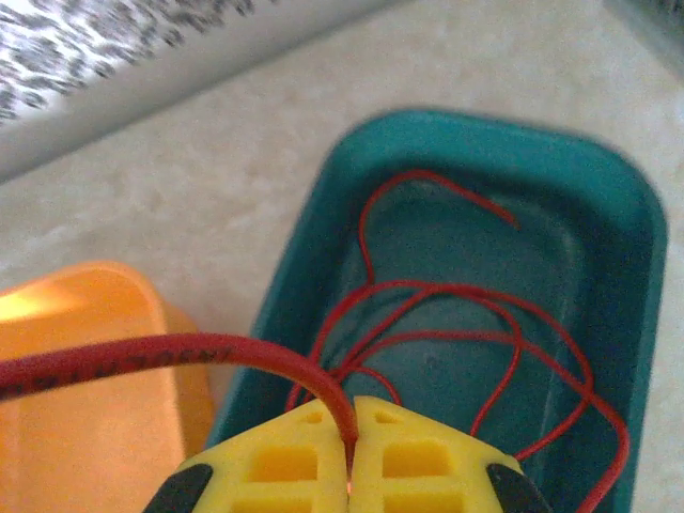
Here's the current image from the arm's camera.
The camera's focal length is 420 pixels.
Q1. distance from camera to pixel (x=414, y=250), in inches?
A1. It's 10.4 inches away.

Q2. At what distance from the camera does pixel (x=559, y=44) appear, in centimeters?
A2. Around 30.5 centimeters.

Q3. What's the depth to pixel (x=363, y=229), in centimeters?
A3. About 27.2 centimeters from the camera.

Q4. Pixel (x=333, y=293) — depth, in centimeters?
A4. Somewhere near 25.9 centimeters.

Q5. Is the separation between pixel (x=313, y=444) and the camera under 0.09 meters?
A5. yep

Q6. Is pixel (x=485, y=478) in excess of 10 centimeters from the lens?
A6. nope

